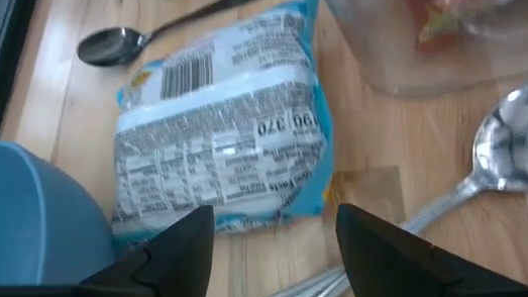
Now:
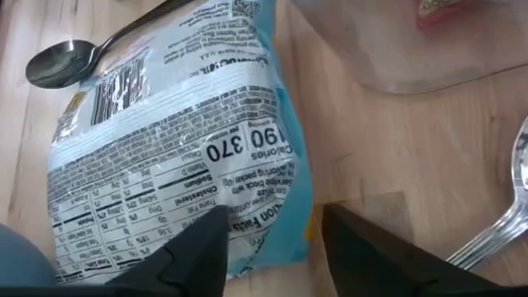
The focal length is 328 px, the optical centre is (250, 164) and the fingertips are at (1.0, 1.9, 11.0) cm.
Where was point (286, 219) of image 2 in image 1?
[312, 183]
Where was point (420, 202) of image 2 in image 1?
[409, 173]
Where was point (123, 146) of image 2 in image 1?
[190, 116]
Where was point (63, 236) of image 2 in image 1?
[127, 183]
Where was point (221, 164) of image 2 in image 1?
[267, 137]
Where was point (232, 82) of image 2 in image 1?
[282, 77]
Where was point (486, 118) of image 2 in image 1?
[459, 117]
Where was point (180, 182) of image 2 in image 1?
[233, 147]
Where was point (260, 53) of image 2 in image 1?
[303, 57]
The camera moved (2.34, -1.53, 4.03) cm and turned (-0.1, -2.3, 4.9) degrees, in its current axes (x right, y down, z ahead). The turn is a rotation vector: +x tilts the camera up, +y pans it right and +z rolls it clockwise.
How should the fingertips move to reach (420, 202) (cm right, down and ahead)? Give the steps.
Match in image 1: (409, 173)
Lens distortion: small
With the camera's turn undone = (409, 173) rotated by (0.1, 2.3, -4.9) degrees = (426, 158)
Parallax in y = 158 - 202 = -44 px
Pixels from centre = 158 - 164 = -6 px
Depth = (focal length * move down - pixels from centre * move ahead) / parallax = (328 * (-1.53) - (-6) * 4.03) / (-44) = (-501.84 - (-24.18)) / (-44) = -477.66 / (-44) = 10.9 cm
Right of the camera = (x - centre x) * depth / focal length = (420 - 250) * 10.9 / 328 = 5.6 cm
Down from the camera = (y - centre y) * depth / focal length = (202 - 164) * 10.9 / 328 = 1.3 cm
Offset = (right, down, depth) - fingertips = (5.6, 1.3, 10.9) - (1.0, 1.9, 11.0) = (4.6, -0.6, -0.1) cm
If I closed now, would that point be between the fingertips? maybe
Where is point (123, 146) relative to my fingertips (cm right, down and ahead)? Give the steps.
Match in image 1: (190, 116)
Lens distortion: small
With the camera's turn undone = (190, 116) rotated by (0.1, 2.3, -4.9) degrees = (200, 120)
Parallax in x = 200 - 123 = 77 px
Pixels from centre = 200 - 250 = -50 px
Depth = (focal length * move right - pixels from centre * move ahead) / parallax = (328 * 2.34 - (-50) * 4.03) / 77 = (767.52 - (-201.5)) / 77 = 969.02 / 77 = 12.6 cm
Right of the camera = (x - centre x) * depth / focal length = (123 - 250) * 12.6 / 328 = -4.9 cm
Down from the camera = (y - centre y) * depth / focal length = (146 - 164) * 12.6 / 328 = -0.7 cm
Offset = (right, down, depth) - fingertips = (-4.9, -0.7, 12.6) - (1.0, 1.9, 11.0) = (-5.9, -2.6, 1.6) cm
If I closed now, would that point be between the fingertips? no
